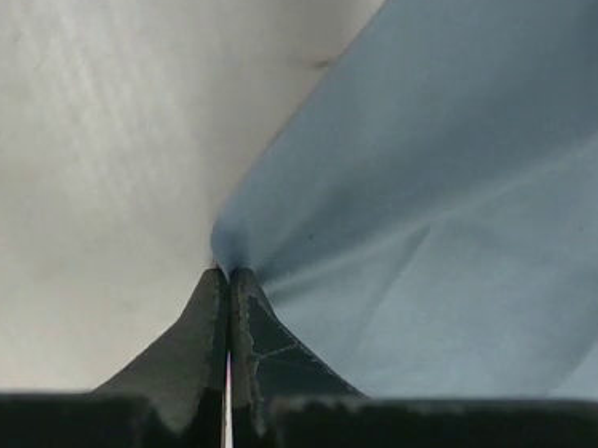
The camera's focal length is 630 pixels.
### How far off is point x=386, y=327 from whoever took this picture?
162 millimeters

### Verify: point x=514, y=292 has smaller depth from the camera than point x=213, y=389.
no

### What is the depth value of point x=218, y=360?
91 millimeters

